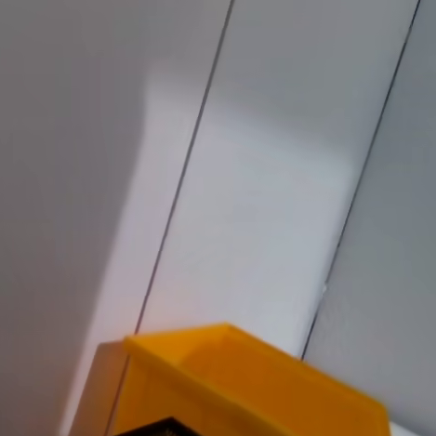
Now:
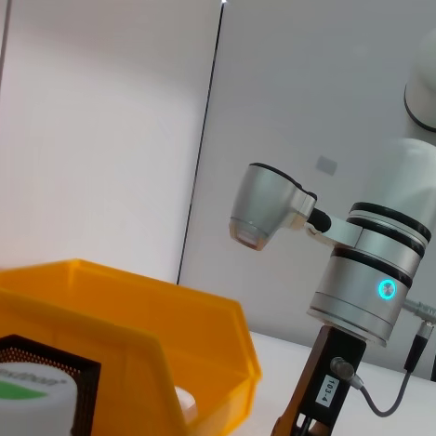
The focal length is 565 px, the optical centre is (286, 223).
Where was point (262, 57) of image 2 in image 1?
[426, 130]
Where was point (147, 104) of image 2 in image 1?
[307, 172]
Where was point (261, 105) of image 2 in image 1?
[418, 178]
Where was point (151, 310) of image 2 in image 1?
[292, 393]
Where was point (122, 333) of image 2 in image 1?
[272, 433]
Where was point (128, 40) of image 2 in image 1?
[301, 113]
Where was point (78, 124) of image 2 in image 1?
[245, 192]
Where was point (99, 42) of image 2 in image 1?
[275, 115]
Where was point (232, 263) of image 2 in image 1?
[366, 336]
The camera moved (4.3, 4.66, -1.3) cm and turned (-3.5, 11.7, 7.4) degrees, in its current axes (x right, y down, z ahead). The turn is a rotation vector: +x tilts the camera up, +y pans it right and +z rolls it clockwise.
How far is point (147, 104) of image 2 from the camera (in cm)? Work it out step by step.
Same point in image 1: (307, 172)
Lens distortion: small
Without the rotation = (307, 172) rotated by (3.5, -11.7, -7.4) degrees = (182, 141)
Parallax in y = 141 - 104 = 37 px
Pixels from centre = 141 - 223 = -82 px
Depth = (focal length * move down - pixels from centre * move ahead) / parallax = (565 * 4.66 - (-82) * (-1.3)) / 37 = (2632.9 - 106.6) / 37 = 2526.3 / 37 = 68.3 cm
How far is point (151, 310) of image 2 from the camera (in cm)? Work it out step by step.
Same point in image 1: (292, 393)
Lens distortion: small
Without the rotation = (292, 393) rotated by (3.5, -11.7, -7.4) degrees = (196, 363)
Parallax in y = 363 - 310 = 53 px
Pixels from centre = 363 - 223 = 140 px
Depth = (focal length * move down - pixels from centre * move ahead) / parallax = (565 * 4.66 - 140 * (-1.3)) / 53 = (2632.9 - (-182)) / 53 = 2814.9 / 53 = 53.1 cm
